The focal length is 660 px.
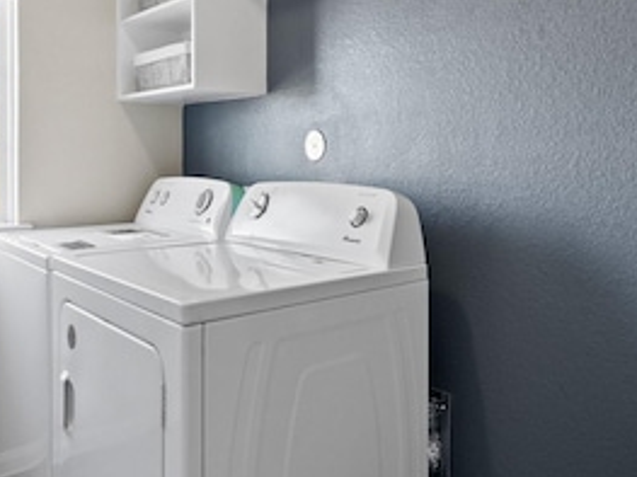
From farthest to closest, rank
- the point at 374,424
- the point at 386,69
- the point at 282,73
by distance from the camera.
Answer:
the point at 282,73 > the point at 386,69 > the point at 374,424

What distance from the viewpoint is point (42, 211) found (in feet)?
8.01

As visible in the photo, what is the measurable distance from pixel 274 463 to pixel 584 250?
77 centimetres

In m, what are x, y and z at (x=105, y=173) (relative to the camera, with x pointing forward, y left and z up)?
(2.58, 0.83, 0.27)

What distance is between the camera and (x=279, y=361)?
1.32 m

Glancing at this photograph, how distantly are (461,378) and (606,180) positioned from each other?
63 centimetres

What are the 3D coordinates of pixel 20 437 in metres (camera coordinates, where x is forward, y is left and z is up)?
(2.01, 0.86, -0.56)

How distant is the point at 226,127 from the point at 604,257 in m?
1.52

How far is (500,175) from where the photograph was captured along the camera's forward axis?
153cm

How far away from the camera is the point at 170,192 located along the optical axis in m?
2.39

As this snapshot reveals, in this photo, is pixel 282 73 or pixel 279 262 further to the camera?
pixel 282 73

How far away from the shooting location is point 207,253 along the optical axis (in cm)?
178

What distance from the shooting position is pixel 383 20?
1.77m

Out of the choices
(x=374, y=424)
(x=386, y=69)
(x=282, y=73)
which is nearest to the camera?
(x=374, y=424)

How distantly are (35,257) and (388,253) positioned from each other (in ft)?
3.24

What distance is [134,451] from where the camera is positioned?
1361 mm

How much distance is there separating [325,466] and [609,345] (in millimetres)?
634

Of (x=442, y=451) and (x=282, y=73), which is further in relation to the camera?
(x=282, y=73)

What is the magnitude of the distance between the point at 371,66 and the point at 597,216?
0.77m

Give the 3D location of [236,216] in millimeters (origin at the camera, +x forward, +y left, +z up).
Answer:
(1966, 243, 75)

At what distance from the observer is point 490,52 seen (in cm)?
151

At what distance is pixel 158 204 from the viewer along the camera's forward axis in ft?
7.94

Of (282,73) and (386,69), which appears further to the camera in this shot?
(282,73)
